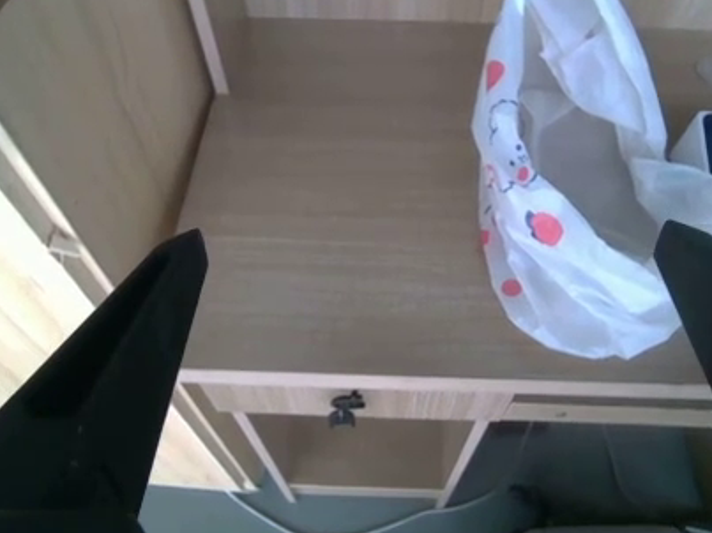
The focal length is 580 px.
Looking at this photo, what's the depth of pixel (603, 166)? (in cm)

~57.6 cm

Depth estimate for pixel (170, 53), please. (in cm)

~54.6 cm

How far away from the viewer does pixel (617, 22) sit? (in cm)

~50.0 cm

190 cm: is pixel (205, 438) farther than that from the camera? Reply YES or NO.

NO

